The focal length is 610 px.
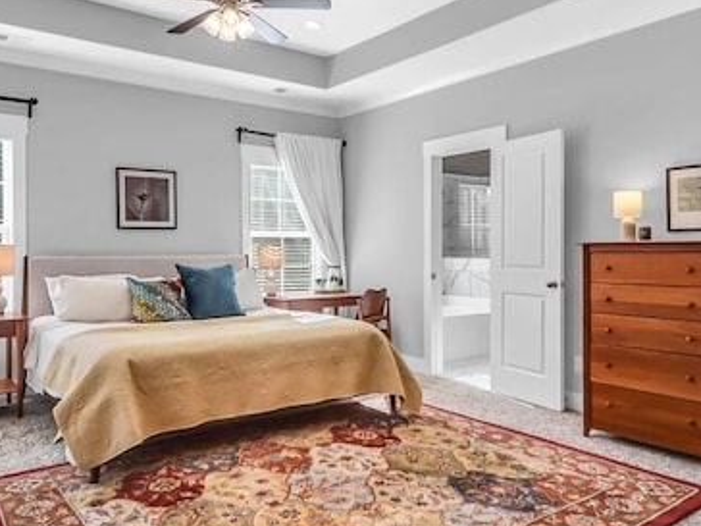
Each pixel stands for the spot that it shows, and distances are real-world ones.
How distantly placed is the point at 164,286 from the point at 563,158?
121 inches

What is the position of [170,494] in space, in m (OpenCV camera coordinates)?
(-0.84, 1.07, 2.85)

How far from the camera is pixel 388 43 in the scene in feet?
16.4

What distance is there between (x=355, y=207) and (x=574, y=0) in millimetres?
3163

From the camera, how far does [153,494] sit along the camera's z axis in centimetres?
284

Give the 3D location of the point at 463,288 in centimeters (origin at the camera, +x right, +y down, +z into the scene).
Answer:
(144, 32, 794)

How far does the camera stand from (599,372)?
3763mm

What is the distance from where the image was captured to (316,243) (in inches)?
247

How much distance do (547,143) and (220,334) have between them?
268 cm

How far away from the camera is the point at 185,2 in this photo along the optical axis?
14.6ft

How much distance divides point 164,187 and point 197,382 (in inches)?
99.3

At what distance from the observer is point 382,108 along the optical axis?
608cm

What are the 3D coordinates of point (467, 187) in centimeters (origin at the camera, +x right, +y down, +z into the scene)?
(155, -101, 821)

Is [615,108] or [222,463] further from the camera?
[615,108]

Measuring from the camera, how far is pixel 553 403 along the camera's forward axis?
447cm

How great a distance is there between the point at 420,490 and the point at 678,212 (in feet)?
7.75

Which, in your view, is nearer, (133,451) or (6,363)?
(133,451)

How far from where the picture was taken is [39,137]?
4.69m

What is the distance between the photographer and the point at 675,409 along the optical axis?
3.40m

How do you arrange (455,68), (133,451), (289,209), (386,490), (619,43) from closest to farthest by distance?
1. (386,490)
2. (133,451)
3. (619,43)
4. (455,68)
5. (289,209)

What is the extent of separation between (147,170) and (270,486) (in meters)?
3.26

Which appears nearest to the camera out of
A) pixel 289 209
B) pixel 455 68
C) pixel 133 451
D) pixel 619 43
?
pixel 133 451

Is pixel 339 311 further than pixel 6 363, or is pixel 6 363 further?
pixel 339 311
